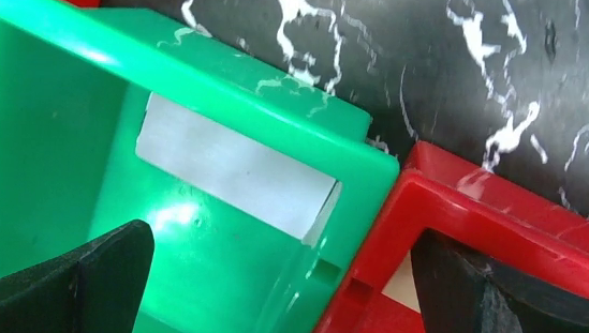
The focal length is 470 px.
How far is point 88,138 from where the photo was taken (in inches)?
7.48

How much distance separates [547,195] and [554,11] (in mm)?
68

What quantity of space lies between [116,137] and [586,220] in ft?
0.65

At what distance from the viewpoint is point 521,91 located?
0.550 feet

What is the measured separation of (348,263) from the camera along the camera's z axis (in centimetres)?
13.0

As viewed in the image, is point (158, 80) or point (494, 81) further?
point (494, 81)

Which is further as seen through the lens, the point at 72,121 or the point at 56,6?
the point at 72,121

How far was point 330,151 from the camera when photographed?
11.9 centimetres

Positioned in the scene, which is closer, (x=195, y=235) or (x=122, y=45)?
(x=122, y=45)

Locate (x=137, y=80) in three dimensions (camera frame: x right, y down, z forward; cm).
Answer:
(-4.1, -2.2, 12.1)

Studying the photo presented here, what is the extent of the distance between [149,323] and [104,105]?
0.12 m

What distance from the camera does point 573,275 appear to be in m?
0.11

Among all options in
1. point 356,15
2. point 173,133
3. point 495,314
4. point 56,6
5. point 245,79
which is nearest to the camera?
point 495,314

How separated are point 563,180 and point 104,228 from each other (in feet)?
0.67

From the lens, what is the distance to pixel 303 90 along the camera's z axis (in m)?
0.17

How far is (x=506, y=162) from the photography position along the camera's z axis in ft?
0.58

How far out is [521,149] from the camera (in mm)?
174

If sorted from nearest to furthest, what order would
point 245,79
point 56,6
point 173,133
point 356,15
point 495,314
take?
point 495,314
point 56,6
point 245,79
point 356,15
point 173,133

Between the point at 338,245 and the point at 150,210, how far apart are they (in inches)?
4.82

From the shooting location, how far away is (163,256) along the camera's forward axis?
0.23m

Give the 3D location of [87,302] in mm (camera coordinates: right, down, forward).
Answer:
(-46, 31, 104)

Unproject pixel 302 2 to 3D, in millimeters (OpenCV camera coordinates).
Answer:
(3, -61, 175)

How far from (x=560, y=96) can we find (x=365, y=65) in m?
0.07
